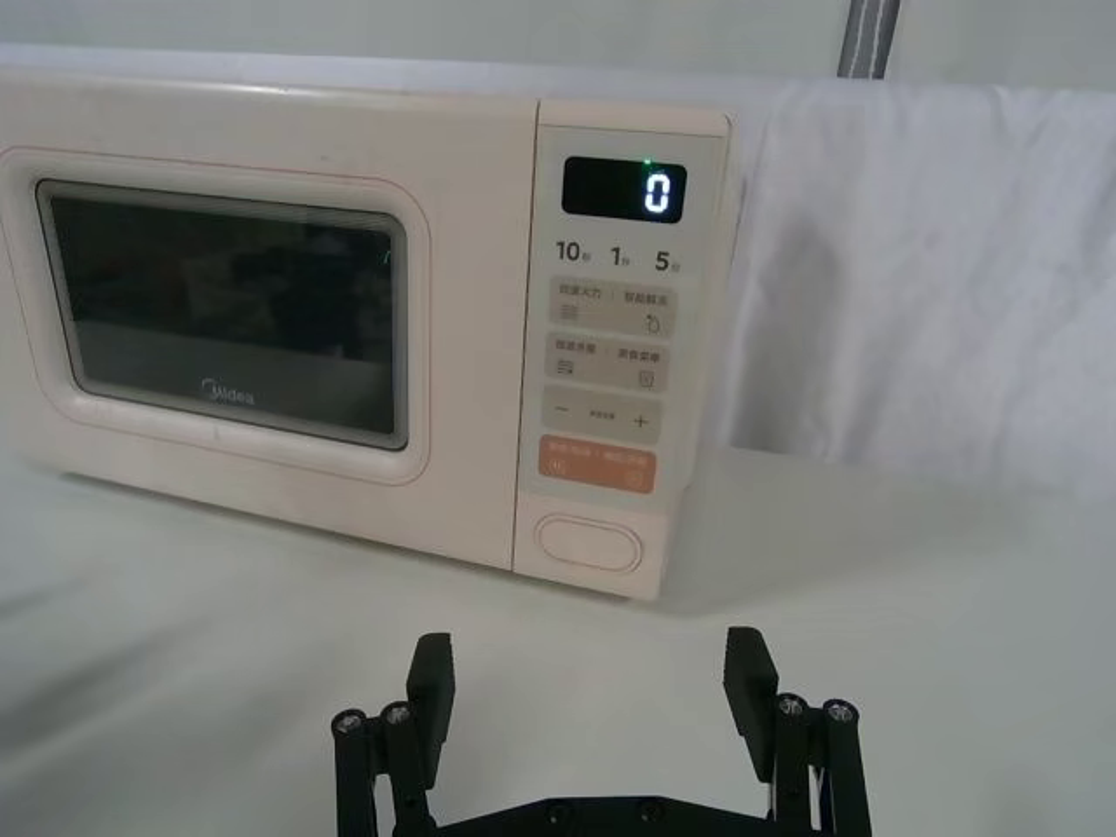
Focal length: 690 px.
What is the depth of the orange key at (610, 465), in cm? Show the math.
Physical span ≈ 5.7 cm
Edges: (540, 454), (653, 473)
Span in the image = √((653 - 540)² + (473 - 454)²) = 115 px
Depth = focal length · physical span / span in the image = 690 · 5.7 / 115 = 34.2 cm
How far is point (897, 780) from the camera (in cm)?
29.1
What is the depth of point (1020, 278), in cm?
57.3
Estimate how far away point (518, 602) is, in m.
0.379
